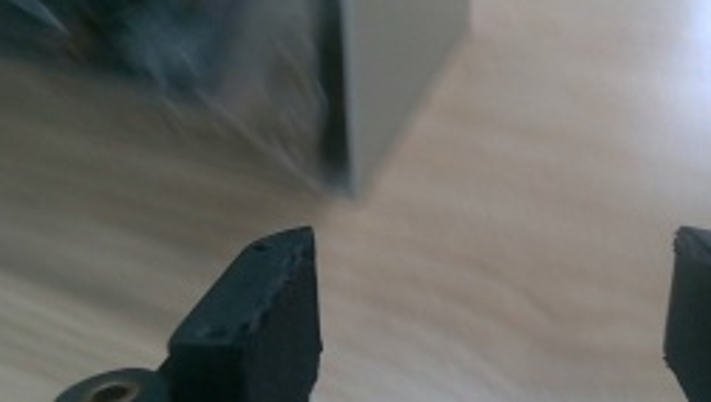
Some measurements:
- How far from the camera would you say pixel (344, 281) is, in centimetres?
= 20.4
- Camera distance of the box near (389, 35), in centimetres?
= 21.8
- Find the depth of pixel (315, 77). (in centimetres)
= 19.8
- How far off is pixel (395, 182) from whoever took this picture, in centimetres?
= 23.2
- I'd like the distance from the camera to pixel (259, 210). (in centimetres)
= 23.1
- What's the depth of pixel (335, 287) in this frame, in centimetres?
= 20.3
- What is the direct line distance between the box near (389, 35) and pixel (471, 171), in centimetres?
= 5.8
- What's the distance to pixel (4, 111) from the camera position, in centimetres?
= 29.4
